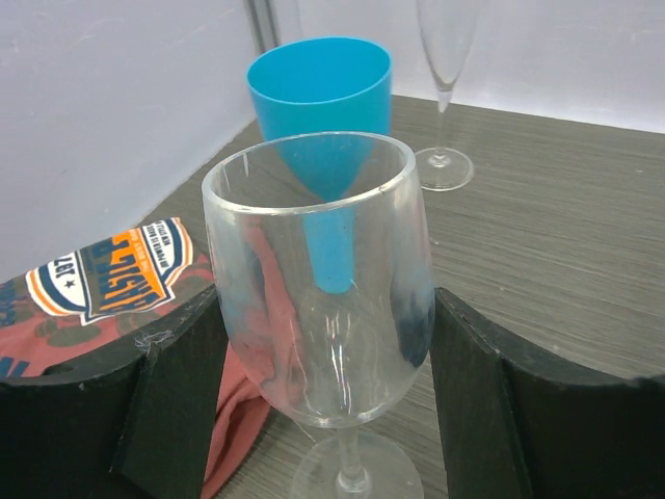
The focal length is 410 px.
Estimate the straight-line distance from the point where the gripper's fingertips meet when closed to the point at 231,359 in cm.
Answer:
11.2

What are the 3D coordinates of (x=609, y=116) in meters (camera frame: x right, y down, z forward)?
(0.302, -0.147, 0.438)

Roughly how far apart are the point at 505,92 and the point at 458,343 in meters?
0.458

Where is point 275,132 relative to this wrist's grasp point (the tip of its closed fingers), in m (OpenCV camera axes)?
(-0.028, -0.081, 0.068)

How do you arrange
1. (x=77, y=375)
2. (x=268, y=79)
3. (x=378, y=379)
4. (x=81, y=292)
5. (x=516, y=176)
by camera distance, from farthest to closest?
(x=516, y=176), (x=81, y=292), (x=268, y=79), (x=378, y=379), (x=77, y=375)

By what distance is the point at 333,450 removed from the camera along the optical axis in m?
0.243

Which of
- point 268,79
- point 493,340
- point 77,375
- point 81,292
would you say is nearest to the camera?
point 77,375

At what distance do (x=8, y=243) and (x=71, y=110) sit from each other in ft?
0.450

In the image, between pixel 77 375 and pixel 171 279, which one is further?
pixel 171 279

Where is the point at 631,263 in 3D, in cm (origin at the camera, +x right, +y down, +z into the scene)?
(22.9, 0.9, 30.8)

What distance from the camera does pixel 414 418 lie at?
25.0 centimetres

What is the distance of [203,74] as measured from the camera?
1.669 feet

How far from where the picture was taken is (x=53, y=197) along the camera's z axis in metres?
0.393

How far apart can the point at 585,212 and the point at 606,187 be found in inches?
1.67

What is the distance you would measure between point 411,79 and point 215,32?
254 millimetres

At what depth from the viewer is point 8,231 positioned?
0.368 m

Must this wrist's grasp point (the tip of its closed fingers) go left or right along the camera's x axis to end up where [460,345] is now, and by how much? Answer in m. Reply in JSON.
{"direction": "right", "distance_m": 0.036}

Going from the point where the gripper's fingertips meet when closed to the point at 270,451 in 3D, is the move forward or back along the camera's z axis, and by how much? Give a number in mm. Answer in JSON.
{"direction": "forward", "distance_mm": 97}

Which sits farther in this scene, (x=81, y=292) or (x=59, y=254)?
(x=59, y=254)

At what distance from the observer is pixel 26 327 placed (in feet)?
0.893

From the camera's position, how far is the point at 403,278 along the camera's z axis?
0.109 meters

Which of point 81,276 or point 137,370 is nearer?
point 137,370

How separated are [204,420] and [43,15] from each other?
0.396 meters

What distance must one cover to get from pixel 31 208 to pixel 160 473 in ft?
1.281

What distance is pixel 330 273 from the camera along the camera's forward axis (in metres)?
0.099

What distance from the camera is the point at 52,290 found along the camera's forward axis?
307 mm

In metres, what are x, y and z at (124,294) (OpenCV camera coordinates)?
(-0.160, 0.033, 0.310)
